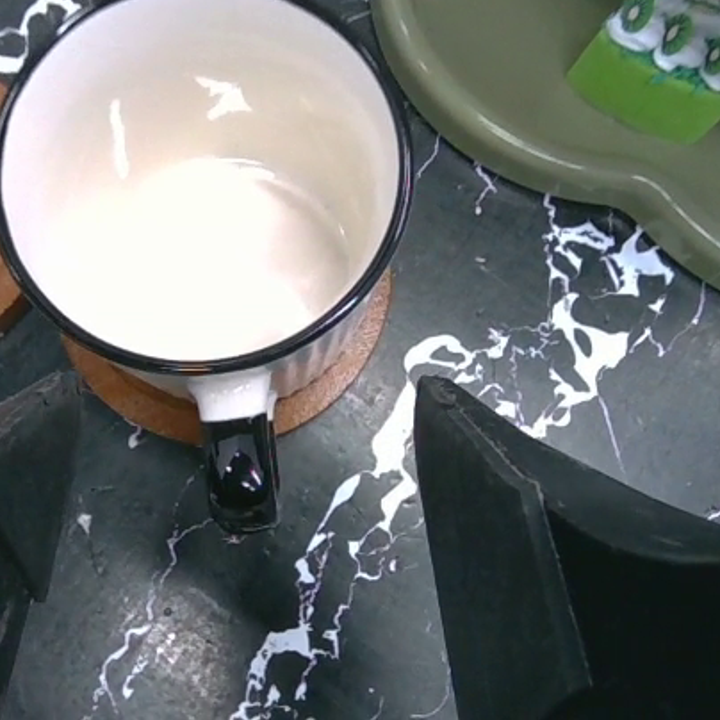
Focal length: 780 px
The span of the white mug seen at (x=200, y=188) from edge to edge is 0.082 m.
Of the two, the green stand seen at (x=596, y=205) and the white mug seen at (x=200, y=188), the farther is the green stand.
